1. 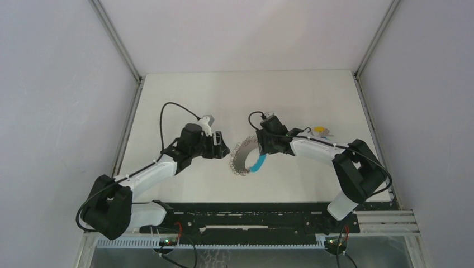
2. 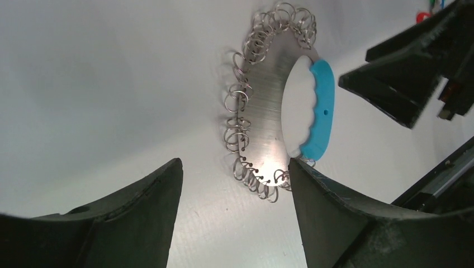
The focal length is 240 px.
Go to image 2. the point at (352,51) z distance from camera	299 millimetres
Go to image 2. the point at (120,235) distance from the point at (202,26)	193 millimetres
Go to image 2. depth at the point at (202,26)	216 millimetres
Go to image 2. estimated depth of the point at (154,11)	198 millimetres
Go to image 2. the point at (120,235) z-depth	71 millimetres
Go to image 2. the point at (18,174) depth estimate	163 millimetres
